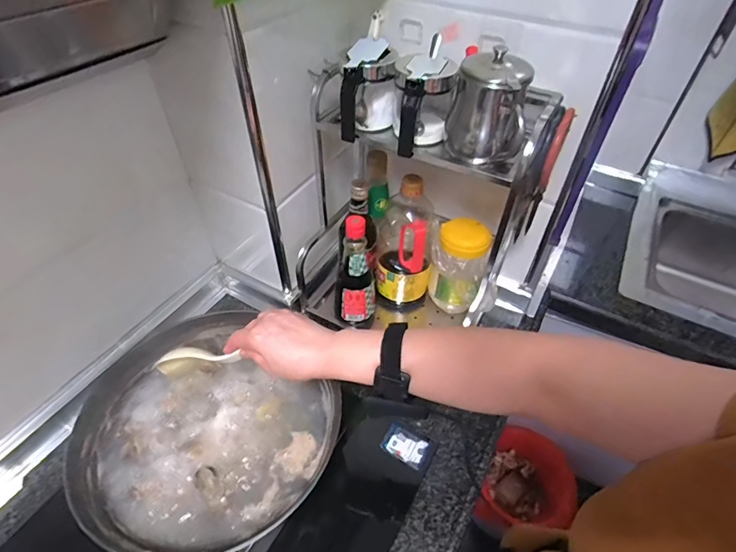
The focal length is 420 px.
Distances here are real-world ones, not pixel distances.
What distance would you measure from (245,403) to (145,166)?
0.482m

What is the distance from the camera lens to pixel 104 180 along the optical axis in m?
0.752

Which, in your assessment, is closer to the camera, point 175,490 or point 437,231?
point 175,490

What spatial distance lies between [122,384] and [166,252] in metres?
0.337

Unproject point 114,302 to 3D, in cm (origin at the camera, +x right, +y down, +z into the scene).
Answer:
(-47.8, 5.0, 80.6)

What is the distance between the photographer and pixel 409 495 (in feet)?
2.618

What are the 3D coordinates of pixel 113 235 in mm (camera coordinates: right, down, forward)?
(-469, -76, 789)

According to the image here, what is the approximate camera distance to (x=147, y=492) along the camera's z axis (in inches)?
19.11

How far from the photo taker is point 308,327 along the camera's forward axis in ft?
1.504

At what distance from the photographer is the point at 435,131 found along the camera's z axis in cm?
56.7

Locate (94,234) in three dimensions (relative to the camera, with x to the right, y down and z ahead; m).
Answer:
(-0.494, -0.075, 0.772)

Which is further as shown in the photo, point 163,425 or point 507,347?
point 163,425

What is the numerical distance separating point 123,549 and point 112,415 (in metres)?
0.173

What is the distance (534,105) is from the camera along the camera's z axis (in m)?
0.541

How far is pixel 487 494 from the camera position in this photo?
4.041ft

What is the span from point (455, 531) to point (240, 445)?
0.311 meters

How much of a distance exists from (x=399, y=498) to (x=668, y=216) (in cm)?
109.1

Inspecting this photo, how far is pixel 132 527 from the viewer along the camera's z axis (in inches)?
18.20

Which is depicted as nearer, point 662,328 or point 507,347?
point 507,347

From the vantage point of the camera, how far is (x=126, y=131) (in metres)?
0.730

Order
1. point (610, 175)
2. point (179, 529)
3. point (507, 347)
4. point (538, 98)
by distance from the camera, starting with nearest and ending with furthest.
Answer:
point (507, 347) < point (179, 529) < point (538, 98) < point (610, 175)

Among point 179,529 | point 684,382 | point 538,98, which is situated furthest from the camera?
point 538,98

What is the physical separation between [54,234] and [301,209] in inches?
16.90
